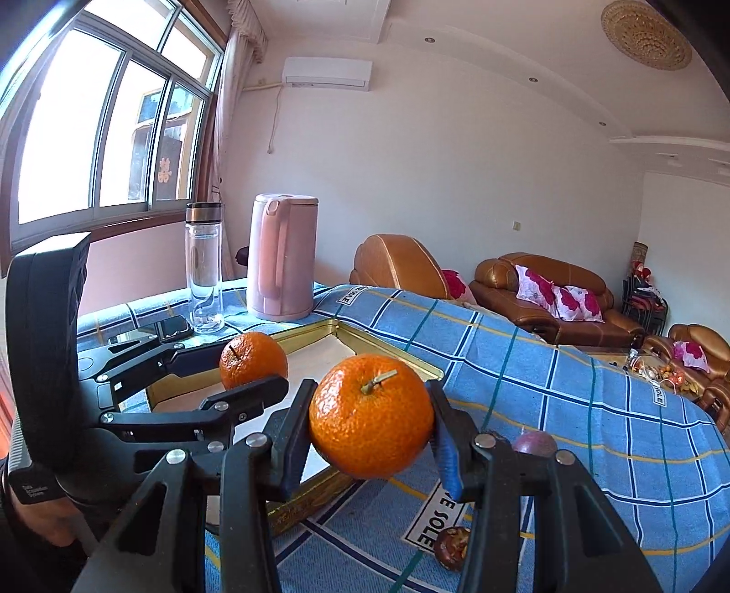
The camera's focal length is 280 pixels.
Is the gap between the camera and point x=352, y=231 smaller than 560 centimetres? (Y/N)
Y.
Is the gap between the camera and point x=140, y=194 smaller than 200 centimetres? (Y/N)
Y.
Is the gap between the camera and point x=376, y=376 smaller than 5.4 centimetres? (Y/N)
N.
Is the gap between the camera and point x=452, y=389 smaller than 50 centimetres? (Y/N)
Y.
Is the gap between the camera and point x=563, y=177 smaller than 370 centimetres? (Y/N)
Y.
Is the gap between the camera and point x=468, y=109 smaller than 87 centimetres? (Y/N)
N.
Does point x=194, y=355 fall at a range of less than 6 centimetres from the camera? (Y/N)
N.
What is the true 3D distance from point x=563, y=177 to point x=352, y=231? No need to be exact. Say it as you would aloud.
Two hundred fifty-one centimetres.
